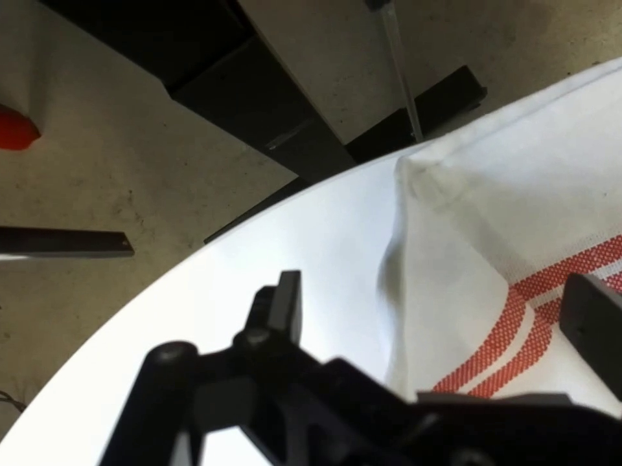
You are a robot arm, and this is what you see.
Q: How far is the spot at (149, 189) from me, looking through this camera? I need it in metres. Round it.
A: The camera is 1.14 m from the spot at (149, 189).
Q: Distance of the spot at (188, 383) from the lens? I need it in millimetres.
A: Close to 99 mm.
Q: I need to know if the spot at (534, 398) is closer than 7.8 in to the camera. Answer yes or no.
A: yes
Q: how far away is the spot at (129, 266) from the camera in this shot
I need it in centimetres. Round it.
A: 114 cm, roughly.
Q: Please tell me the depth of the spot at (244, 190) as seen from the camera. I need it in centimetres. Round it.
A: 109 cm, roughly.
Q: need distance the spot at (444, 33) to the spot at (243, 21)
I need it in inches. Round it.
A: It's about 28 in.
